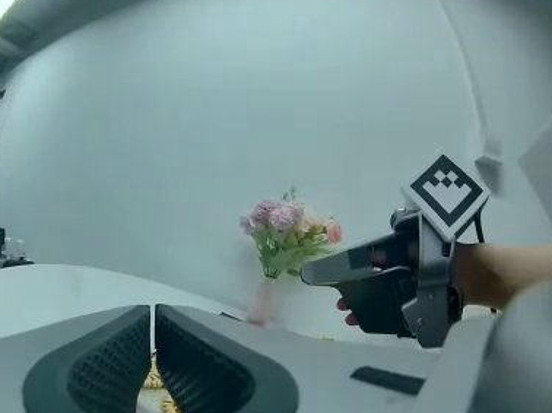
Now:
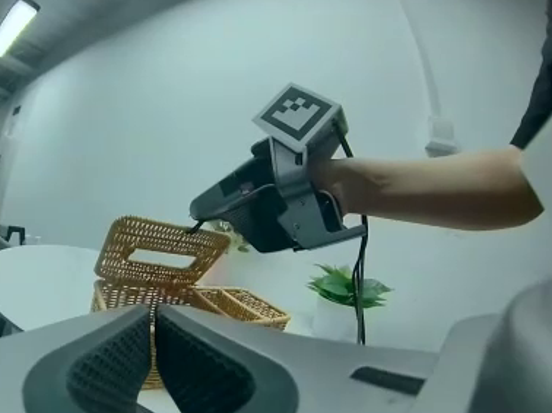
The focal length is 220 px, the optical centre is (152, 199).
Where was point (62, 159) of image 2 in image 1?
[50, 150]
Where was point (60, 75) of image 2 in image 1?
[51, 57]
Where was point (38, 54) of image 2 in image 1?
[28, 35]
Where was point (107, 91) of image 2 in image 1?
[107, 72]
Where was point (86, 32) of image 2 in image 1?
[83, 12]
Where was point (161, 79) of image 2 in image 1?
[176, 60]
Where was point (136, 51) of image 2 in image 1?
[144, 30]
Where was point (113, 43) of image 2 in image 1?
[115, 21]
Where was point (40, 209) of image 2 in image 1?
[22, 207]
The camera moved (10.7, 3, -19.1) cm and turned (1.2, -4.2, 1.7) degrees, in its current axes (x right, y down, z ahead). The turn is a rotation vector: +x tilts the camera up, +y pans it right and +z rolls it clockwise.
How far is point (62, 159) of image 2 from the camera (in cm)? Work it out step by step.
Match in image 1: (50, 150)
Lens distortion: too large to triangulate
Depth by eye: about 154.6 cm
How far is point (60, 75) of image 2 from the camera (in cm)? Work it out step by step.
Match in image 1: (51, 57)
Lens distortion: too large to triangulate
Depth by eye: about 203.6 cm
